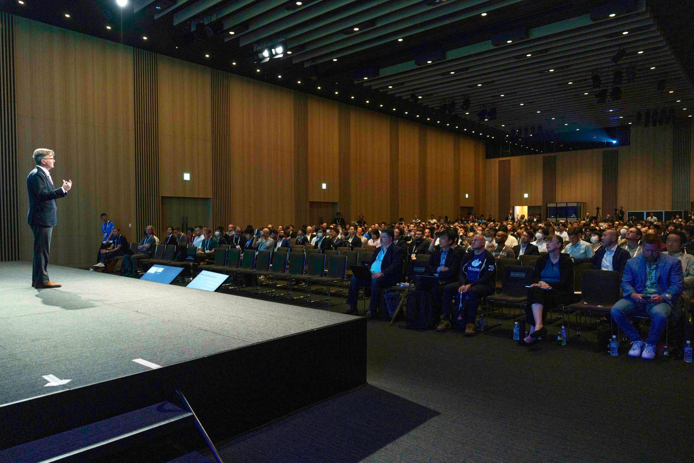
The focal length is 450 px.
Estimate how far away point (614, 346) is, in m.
4.484
